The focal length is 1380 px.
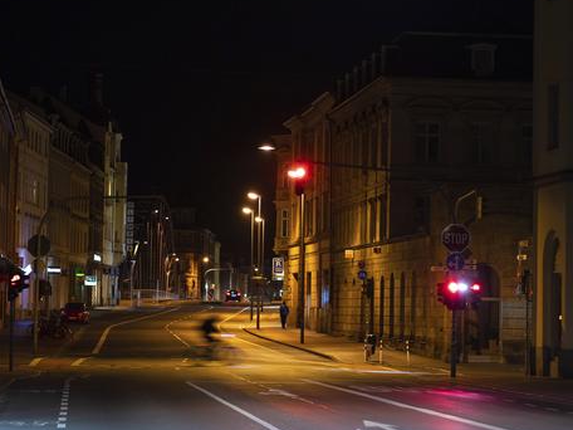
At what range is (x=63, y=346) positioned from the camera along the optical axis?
64018mm

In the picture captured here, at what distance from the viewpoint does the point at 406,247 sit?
2364 inches

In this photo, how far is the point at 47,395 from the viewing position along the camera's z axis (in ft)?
104

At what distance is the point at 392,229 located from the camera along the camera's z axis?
6684 cm

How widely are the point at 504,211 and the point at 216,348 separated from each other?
17.1 meters

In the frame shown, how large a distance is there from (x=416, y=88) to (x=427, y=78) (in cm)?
73

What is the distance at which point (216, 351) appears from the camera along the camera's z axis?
60445mm

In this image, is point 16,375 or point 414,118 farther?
point 414,118

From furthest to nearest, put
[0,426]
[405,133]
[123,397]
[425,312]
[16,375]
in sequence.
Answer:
[405,133] > [425,312] > [16,375] > [123,397] > [0,426]

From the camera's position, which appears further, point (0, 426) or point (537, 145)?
point (537, 145)

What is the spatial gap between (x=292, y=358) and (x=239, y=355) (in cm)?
286

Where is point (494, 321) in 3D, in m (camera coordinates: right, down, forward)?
(8.16, 4.17, 54.03)

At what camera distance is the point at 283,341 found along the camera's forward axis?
2780 inches

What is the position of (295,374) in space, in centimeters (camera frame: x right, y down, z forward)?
(29, 485, 4217)

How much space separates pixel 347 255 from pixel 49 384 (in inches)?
1541

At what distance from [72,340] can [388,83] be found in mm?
20578

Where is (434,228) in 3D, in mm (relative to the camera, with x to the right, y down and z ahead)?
(5765, 515, 53791)

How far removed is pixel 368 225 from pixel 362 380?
3216cm

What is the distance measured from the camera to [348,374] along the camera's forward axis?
4370 cm

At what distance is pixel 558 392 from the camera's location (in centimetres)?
3359

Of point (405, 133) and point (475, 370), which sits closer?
point (475, 370)

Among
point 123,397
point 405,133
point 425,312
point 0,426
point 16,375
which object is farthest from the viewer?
point 405,133

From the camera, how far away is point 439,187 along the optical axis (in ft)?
171
